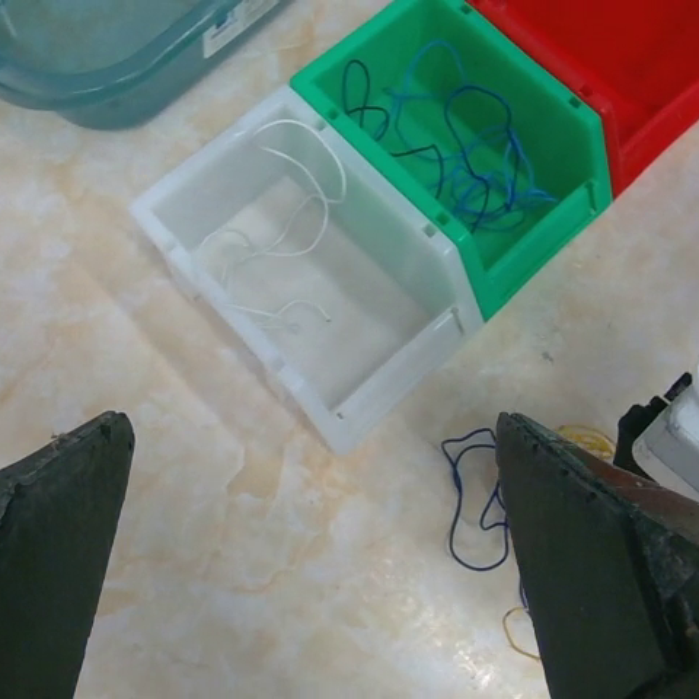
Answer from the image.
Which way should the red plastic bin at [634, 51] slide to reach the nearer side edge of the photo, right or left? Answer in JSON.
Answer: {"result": "right"}
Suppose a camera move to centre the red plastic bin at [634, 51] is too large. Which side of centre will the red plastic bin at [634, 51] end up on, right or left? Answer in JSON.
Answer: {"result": "left"}
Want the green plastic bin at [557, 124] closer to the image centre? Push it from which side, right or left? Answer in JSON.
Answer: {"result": "right"}
